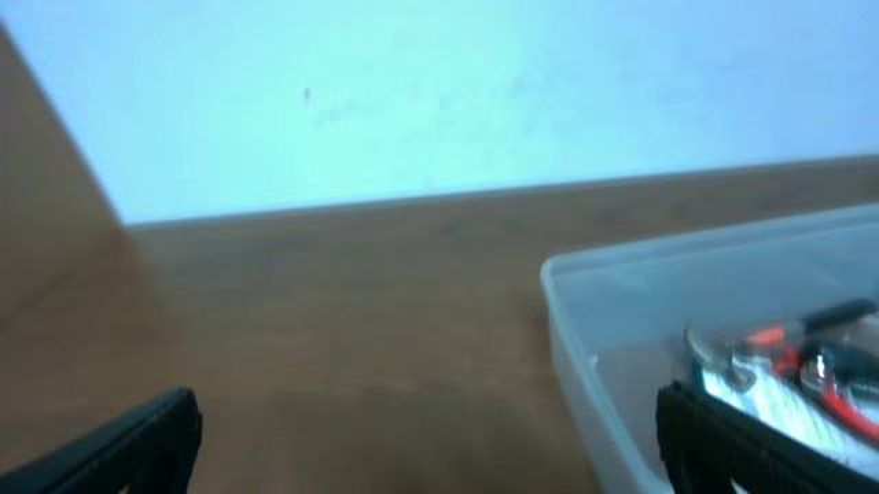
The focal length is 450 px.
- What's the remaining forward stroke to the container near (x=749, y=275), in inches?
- About 9.4 in
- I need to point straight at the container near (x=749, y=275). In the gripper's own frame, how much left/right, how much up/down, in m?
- 0.246 m right and 0.104 m down
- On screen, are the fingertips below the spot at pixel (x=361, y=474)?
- No
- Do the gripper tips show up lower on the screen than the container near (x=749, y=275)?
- Yes
